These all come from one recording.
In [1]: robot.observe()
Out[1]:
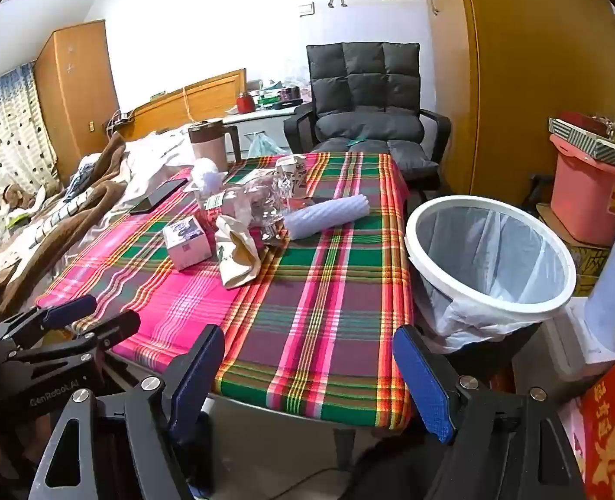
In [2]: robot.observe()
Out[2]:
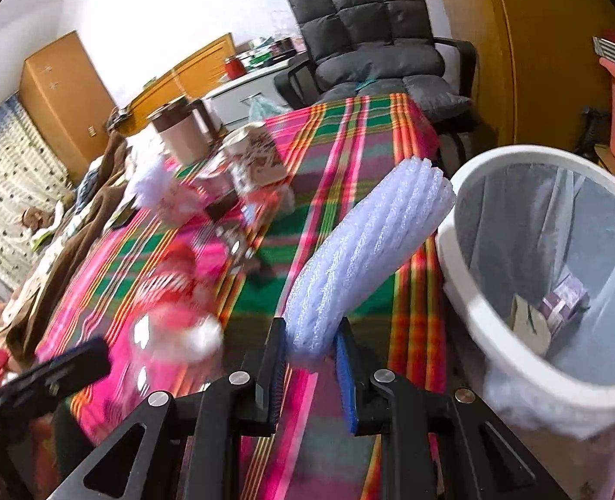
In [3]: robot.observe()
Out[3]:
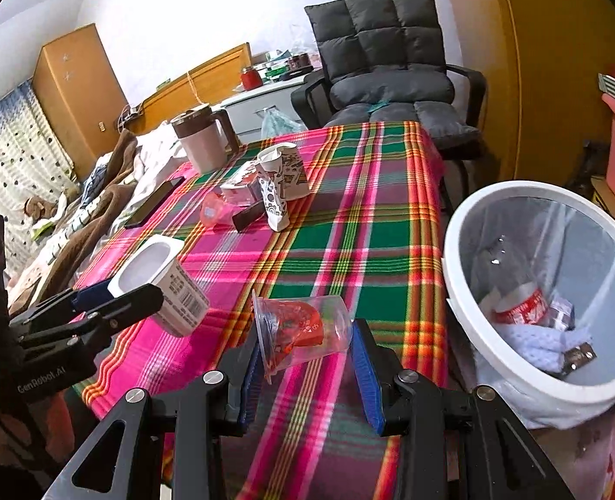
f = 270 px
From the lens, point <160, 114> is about 62 inches away.
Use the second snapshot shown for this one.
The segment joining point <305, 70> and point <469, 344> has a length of 37 inches.
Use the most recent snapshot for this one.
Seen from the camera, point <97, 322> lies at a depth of 4 inches.
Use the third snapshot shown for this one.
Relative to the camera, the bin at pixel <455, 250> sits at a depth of 7 inches.
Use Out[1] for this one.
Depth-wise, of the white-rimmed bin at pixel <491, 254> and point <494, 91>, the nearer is the white-rimmed bin at pixel <491, 254>.
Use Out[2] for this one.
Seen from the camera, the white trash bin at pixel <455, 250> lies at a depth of 6 inches.
